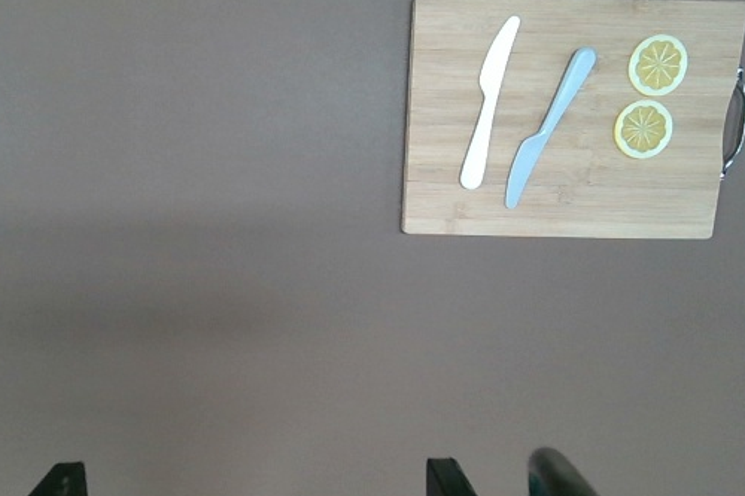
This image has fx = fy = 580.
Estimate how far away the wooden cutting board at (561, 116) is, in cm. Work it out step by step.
Actual span ≈ 32.4 cm
Edge pixels: (408, 113), (724, 121)
Span in pixels = √((724 − 408)² + (121 − 113)²) = 316 px
Distance from the camera = focal length × actual span / span in pixels = 580 × 32.4 / 316 = 59.5 cm
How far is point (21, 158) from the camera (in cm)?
60.9
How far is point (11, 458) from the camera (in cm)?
67.1
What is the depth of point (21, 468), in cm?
67.3
